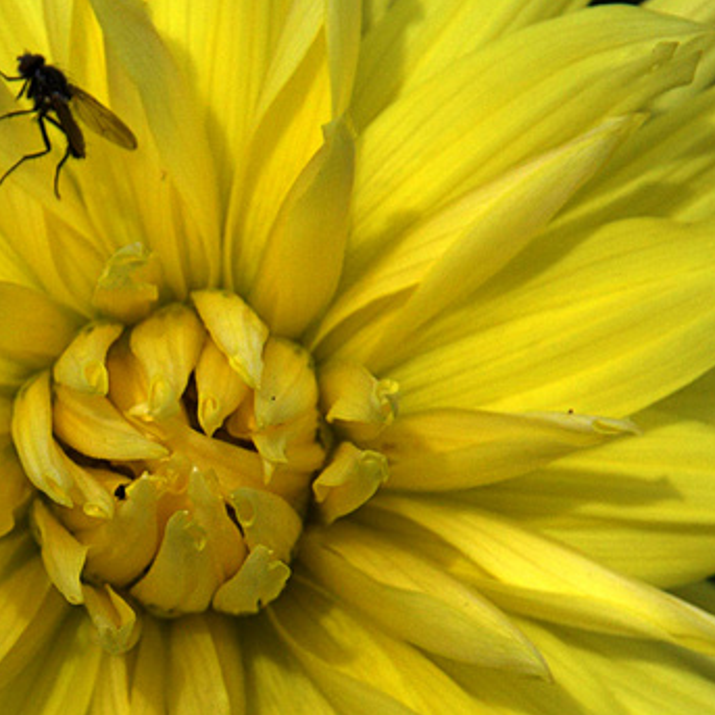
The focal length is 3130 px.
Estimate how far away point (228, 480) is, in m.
0.22
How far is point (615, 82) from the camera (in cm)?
21.5
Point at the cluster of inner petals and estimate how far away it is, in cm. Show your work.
Position in the image: (188, 461)
Opposite edges: (34, 524), (386, 384)
Size in pixels = √((386 − 34)² + (524 − 384)²) = 379 px
Physical size ≈ 2.7 cm
Distance from the camera = focal length × physical size ÷ size in pixels = 3130 × 2.7 ÷ 379 = 22.3 cm
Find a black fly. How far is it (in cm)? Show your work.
Position in the image: (59, 115)
Opposite edges: (1, 71), (134, 149)
Size in pixels = √((134 − 1)² + (149 − 71)²) = 154 px
Physical size ≈ 1.1 cm
Distance from the camera = focal length × physical size ÷ size in pixels = 3130 × 1.1 ÷ 154 = 22.4 cm
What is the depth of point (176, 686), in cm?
22.6
